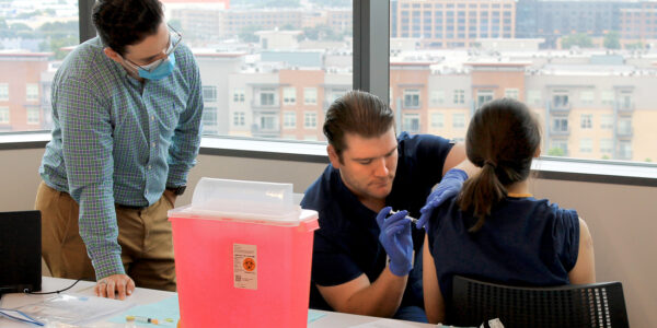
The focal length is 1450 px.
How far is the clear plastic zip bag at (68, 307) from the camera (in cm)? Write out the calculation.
Opposite edges: (18, 309), (131, 304)
Physical span ≈ 22.8 cm
Span in the image = √((131 − 18)² + (309 − 304)²) = 113 px
Depth = focal length × physical span ÷ span in the image = 1450 × 22.8 ÷ 113 = 292.6 cm
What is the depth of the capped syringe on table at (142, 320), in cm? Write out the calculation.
Opposite edges: (125, 318), (158, 321)
Physical span ≈ 6.6 cm
Span in the image = √((158 − 125)² + (321 − 318)²) = 33 px
Depth = focal length × physical span ÷ span in the image = 1450 × 6.6 ÷ 33 = 290.0 cm
